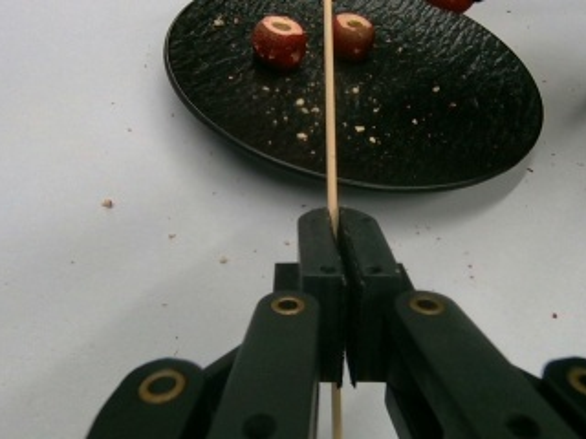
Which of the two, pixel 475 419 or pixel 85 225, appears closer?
pixel 475 419

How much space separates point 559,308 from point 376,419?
3.70 inches

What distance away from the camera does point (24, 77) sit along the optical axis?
8.38 inches

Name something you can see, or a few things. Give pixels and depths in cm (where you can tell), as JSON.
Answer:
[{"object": "plate", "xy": [416, 110], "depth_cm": 21.8}, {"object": "thin wooden skewer", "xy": [328, 110]}]

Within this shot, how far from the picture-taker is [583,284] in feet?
0.559

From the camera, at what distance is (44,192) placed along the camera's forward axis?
0.168m

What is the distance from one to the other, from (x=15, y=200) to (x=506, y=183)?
23.0 centimetres

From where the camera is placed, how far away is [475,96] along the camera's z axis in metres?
0.228

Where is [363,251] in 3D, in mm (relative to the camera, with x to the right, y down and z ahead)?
(14, 6, 80)

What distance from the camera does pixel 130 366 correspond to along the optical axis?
0.423 ft

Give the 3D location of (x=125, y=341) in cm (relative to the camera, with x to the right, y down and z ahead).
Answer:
(-5.7, 4.1, 13.4)

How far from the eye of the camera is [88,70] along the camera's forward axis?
223 mm

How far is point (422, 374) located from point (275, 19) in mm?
215

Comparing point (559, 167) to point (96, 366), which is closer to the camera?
point (96, 366)

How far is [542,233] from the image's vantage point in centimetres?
18.6

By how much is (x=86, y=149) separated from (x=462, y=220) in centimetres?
17.9

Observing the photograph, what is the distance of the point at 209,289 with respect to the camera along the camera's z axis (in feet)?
0.489

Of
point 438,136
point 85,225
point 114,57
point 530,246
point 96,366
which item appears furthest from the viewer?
point 114,57
